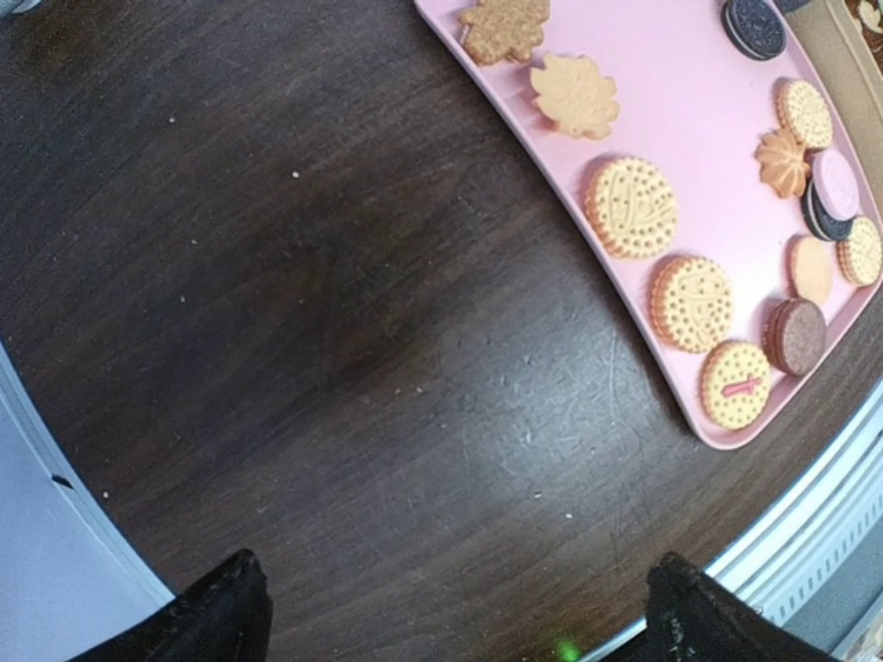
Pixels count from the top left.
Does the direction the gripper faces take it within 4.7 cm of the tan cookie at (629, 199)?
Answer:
No.
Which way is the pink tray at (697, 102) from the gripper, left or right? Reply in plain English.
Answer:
With respect to the fingers, the pink tray at (697, 102) is located on the right.
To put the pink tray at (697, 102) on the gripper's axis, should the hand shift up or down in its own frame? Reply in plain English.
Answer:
In the end effector's frame, the vertical direction toward the pink tray at (697, 102) is up.
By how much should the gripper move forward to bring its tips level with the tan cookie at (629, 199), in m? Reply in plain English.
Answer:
For the fingertips to be even with the tan cookie at (629, 199), the arm must advance 0.142 m.
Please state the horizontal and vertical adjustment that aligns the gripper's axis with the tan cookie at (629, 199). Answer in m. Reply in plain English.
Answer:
The sideways and vertical offset from the gripper's axis to the tan cookie at (629, 199) is 0.077 m right and 0.067 m up.
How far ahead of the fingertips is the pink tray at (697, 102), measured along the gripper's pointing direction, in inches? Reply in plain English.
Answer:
Moving straight along its axis, the tool tip reaches the level of the pink tray at (697, 102) after 7.0 in.
